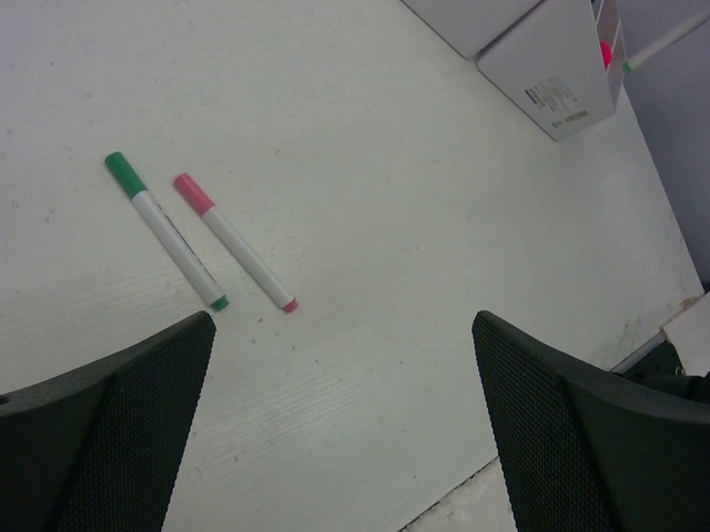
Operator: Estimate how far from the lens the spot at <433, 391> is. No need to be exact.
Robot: The spot at <433, 391> sits about 366 mm away.
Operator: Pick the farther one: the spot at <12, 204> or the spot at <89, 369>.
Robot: It's the spot at <12, 204>.
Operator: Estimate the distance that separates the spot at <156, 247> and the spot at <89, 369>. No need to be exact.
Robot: About 209 mm, straight-line.
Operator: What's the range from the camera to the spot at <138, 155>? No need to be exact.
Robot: 292 mm or so.
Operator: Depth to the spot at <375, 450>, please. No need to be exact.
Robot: Its depth is about 331 mm.
